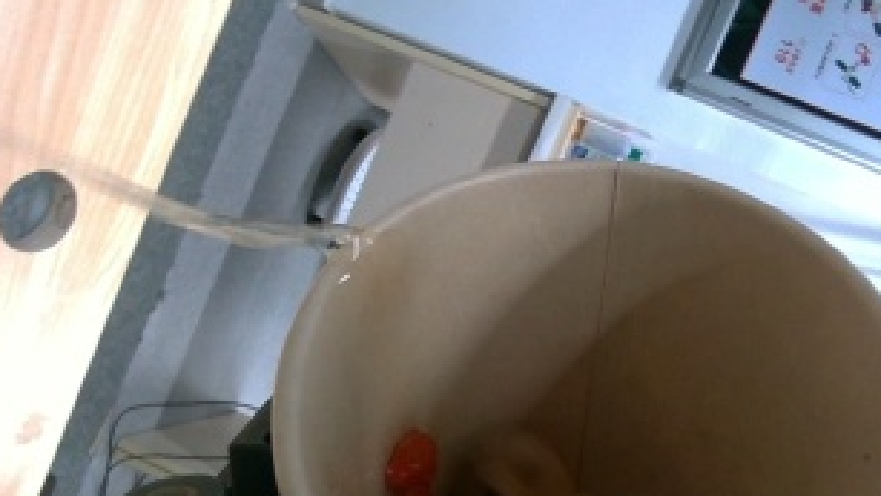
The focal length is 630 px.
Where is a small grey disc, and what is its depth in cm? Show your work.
Pixel: (35, 207)
Opposite edges: (37, 173), (37, 250)
Size in the image = 250 − 173 = 77 px
Real size ≈ 4.6 cm
Distance from the camera = focal length × real size / size in the image = 630 × 4.6 / 77 = 37.6 cm
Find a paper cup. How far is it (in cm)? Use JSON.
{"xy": [661, 420], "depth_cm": 13.1}
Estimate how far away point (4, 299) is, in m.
0.36
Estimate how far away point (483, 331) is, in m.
0.11
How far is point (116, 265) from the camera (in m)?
0.43
